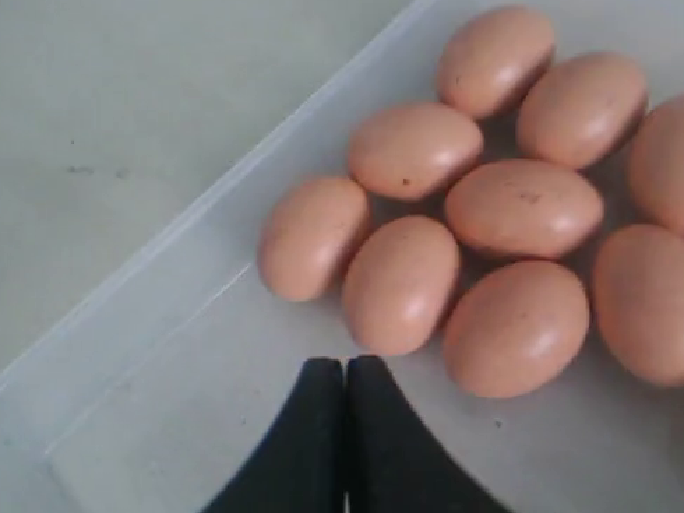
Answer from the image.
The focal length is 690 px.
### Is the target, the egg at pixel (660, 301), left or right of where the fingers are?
Right

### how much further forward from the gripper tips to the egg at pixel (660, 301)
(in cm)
About 10.1 centimeters

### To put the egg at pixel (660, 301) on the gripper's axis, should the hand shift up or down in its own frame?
Down

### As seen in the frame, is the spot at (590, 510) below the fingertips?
Yes

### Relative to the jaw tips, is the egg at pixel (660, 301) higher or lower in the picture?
Higher

